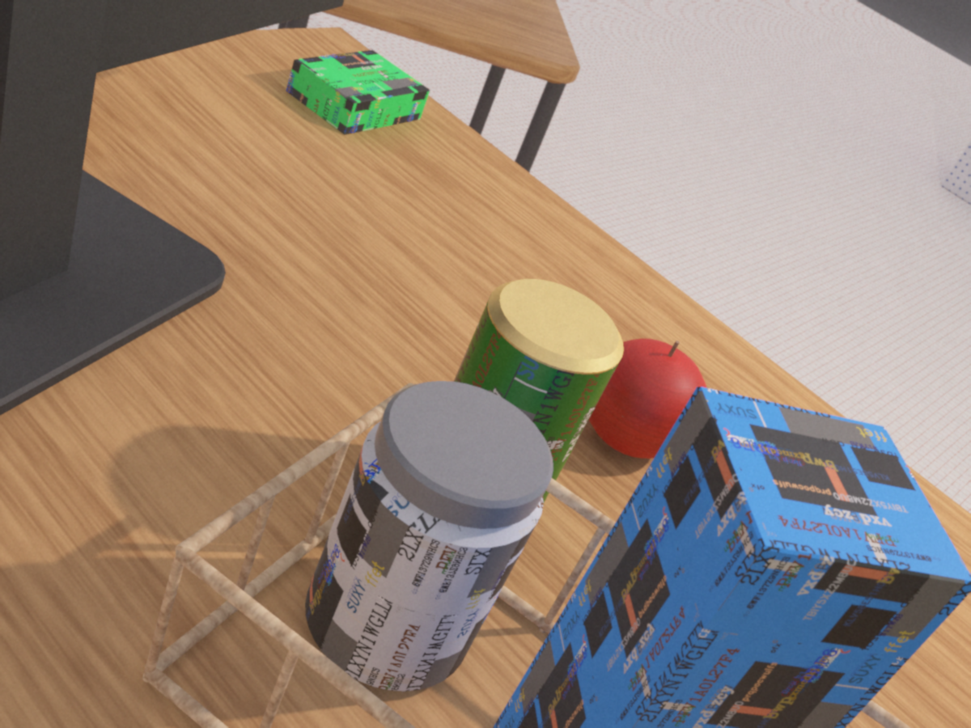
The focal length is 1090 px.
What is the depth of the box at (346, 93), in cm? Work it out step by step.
Real size ≈ 10.2 cm
Endpoints: (298, 99), (422, 84)
Size in pixels = √((422 − 298)² + (99 − 84)²) = 125 px
Depth = focal length × real size / size in pixels = 1090 × 10.2 / 125 = 88.9 cm
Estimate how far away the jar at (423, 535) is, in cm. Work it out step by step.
Real size ≈ 7.1 cm
Endpoints: (344, 496), (507, 577)
Size in pixels = √((507 − 344)² + (577 − 496)²) = 182 px
Depth = focal length × real size / size in pixels = 1090 × 7.1 / 182 = 42.5 cm
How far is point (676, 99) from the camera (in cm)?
304.4
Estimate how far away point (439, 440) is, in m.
0.407
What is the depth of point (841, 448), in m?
0.339
